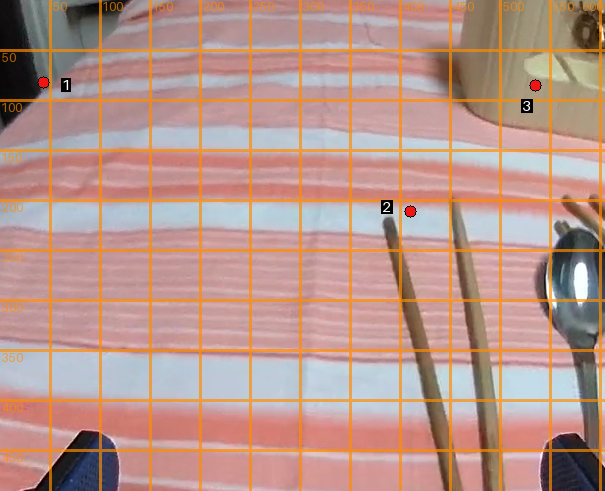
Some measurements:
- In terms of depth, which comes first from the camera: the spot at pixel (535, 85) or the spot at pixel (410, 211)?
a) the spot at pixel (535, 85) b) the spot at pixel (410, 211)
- b)
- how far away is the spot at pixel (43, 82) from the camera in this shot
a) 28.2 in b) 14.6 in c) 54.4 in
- a)
